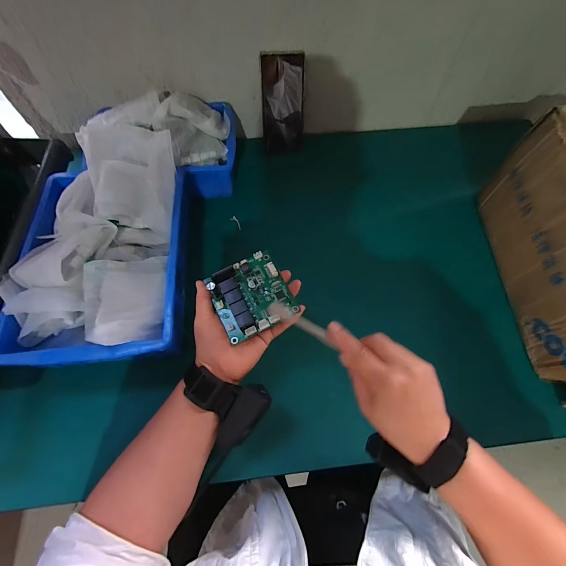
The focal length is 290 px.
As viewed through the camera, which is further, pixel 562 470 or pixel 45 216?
pixel 562 470

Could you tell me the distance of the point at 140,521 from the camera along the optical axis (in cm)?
27.4

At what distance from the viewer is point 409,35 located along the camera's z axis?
49.7cm

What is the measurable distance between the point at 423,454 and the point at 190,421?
0.754ft

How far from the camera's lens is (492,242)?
1.558 feet

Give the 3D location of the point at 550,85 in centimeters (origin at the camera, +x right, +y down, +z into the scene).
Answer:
(55.5, -41.0, 60.6)

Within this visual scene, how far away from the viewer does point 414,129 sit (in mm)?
632

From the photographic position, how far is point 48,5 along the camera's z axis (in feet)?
1.344

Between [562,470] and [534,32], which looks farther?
[562,470]

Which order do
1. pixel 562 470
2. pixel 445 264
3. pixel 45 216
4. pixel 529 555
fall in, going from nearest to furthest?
pixel 529 555
pixel 45 216
pixel 445 264
pixel 562 470

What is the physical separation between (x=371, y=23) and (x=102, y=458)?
2.443 ft

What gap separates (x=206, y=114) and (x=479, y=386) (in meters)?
0.602

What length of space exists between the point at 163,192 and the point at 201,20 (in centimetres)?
28.3

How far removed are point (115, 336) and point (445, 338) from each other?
1.548 feet

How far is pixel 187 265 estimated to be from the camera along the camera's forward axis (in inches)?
18.08

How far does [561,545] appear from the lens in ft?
0.779

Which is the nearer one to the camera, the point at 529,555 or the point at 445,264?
the point at 529,555

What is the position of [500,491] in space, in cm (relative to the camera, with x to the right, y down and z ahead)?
(18.7, 18.0, 25.2)

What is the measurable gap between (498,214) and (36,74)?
0.775 m

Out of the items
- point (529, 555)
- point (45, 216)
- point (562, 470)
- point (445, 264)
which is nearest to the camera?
point (529, 555)

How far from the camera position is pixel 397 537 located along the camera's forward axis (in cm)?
26.7

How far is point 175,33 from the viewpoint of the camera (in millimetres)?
461

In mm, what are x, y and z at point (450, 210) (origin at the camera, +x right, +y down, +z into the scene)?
(296, -129, 518)
